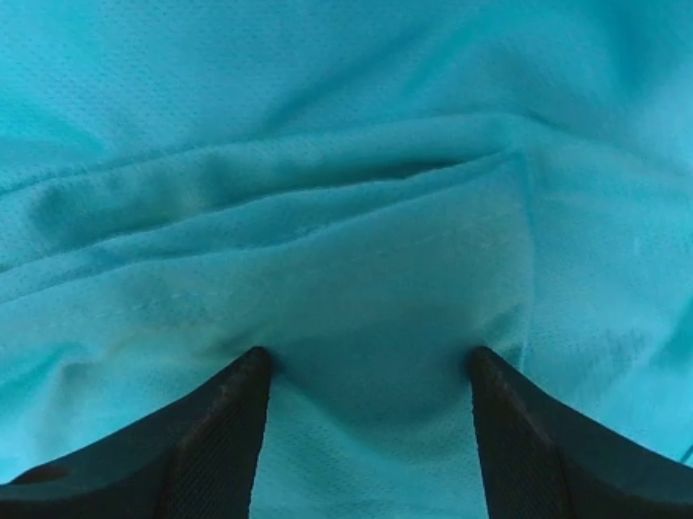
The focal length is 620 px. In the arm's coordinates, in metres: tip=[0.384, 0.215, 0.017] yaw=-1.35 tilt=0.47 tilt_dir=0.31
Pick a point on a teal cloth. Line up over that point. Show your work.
Teal cloth: at (367, 141)
Going straight down, the gripper lands at: (367, 362)
Offset right in the image ~ 0.001 m
Offset up in the image ~ 0.053 m
Image right, in the arm's axes = (cos(yaw), sin(yaw)) = (cos(-1.35), sin(-1.35)) = (0.219, -0.976)
Image up, in the arm's axes = (-sin(yaw), cos(yaw)) = (0.976, 0.219)
Move = offset right * image right + offset up * image up = 0.001 * (0.219, -0.976) + 0.053 * (0.976, 0.219) = (0.052, 0.011) m
New position = tip + move = (0.384, 0.215) + (0.052, 0.011) = (0.436, 0.226) m
Distance to move = sqrt(0.052**2 + 0.011**2) = 0.053 m
Lined up before moving (within 0.02 m)? 0.053 >= 0.02, so no
